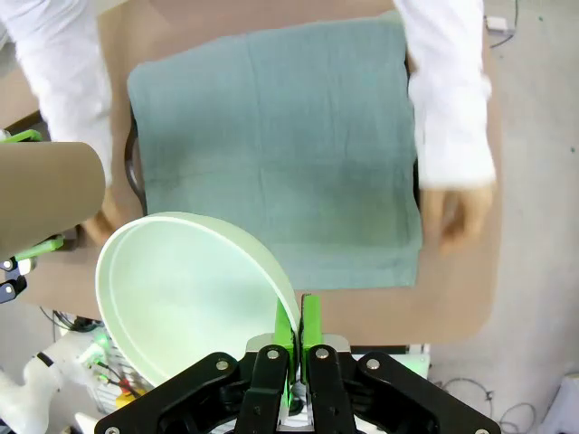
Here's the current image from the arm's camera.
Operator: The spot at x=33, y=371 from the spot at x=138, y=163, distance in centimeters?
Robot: 64.1 cm
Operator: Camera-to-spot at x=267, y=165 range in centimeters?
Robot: 43.2 cm
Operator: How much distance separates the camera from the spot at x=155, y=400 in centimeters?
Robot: 7.9 cm
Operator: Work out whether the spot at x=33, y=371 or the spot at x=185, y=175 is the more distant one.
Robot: the spot at x=33, y=371
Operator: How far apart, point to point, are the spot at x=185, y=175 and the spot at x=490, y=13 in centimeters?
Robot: 139.9 cm
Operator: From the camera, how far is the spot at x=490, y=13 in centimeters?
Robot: 99.4 cm
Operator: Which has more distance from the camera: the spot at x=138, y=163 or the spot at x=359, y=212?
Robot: the spot at x=138, y=163
